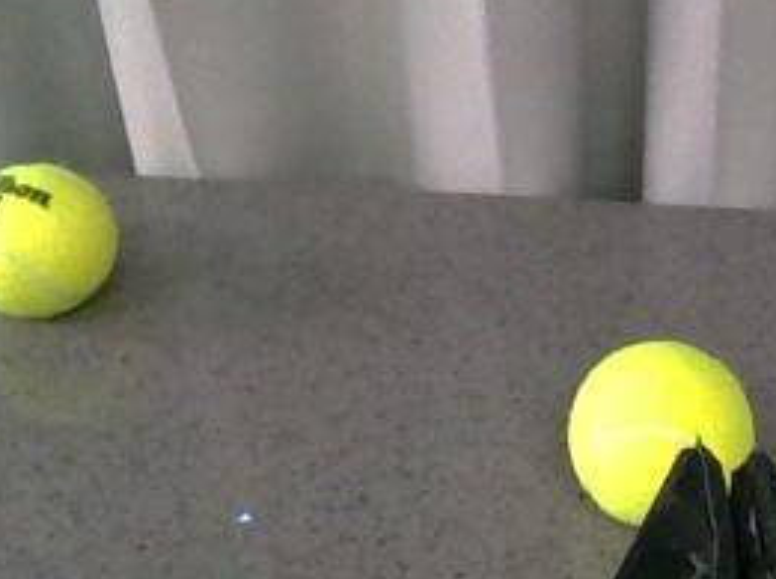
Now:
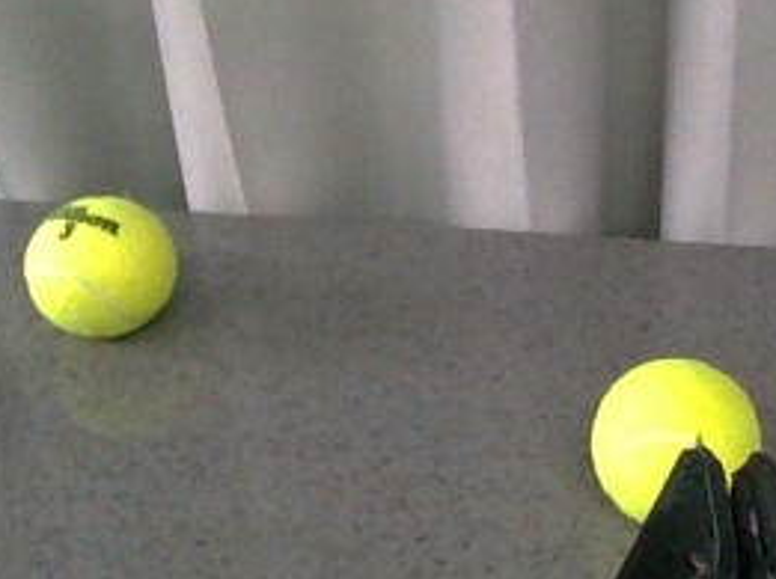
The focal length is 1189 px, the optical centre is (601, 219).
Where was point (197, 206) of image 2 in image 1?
[144, 169]
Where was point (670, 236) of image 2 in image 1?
[653, 198]
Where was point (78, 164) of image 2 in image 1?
[14, 125]
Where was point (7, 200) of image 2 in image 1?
out of view
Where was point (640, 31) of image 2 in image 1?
out of view
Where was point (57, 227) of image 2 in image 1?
out of view
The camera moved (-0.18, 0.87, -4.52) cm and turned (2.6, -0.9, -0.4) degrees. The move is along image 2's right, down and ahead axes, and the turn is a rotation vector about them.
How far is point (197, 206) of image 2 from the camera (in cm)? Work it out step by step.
Match in image 1: (144, 169)
Lens distortion: small
Corrected for the turn = (144, 169) rotated by (-2.6, 0.9, 0.4) degrees = (166, 220)
Parallax in x = 166 − 197 = -31 px
Pixels from centre = 166 − 601 = -435 px
Depth = (focal length × move right − pixels from centre × move ahead) / parallax = (1189 × (-0.18) − (-435) × (-4.52)) / (-31) = (-214.02 − 1966.2) / (-31) = -2180.22 / (-31) = 70.3 cm
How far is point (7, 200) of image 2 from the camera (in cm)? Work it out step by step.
Match in image 1: out of view, so can't triangulate
Depth by eye ≈ 71.8 cm
